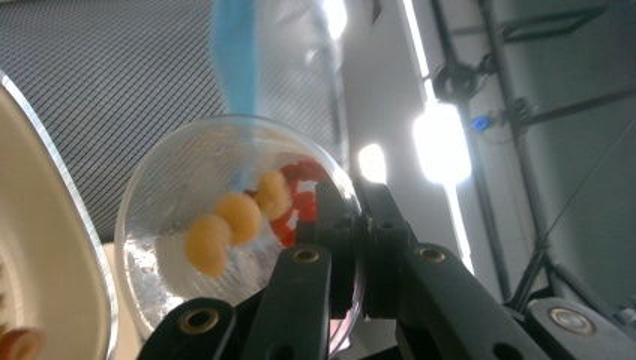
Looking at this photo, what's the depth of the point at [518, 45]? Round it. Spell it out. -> two hundred seventy-two centimetres
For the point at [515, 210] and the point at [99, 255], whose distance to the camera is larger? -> the point at [515, 210]
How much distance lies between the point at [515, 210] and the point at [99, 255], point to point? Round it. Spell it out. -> three hundred thirty-five centimetres
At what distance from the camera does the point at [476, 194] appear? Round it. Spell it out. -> three hundred one centimetres
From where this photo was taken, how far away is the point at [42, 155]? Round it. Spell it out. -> thirteen centimetres
